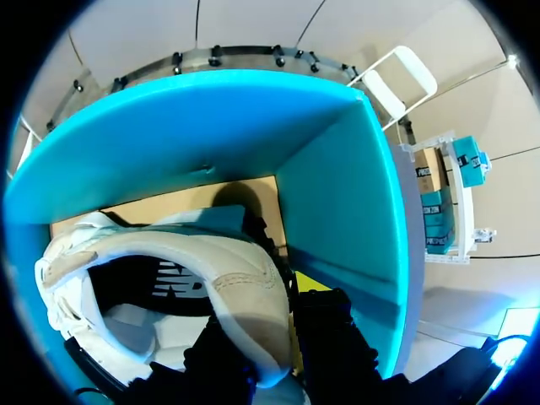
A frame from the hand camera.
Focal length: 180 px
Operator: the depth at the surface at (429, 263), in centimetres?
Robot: 119.6 cm or so.
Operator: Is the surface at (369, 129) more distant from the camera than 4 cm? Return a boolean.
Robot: true
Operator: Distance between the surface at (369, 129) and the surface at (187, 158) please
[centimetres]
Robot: Looks like 9.9 cm.
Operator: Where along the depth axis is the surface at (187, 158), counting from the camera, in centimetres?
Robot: I'd say 9.4 cm.
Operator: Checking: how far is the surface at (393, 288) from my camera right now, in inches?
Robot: Estimated at 2.5 in.
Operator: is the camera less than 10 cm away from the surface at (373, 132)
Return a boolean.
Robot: true
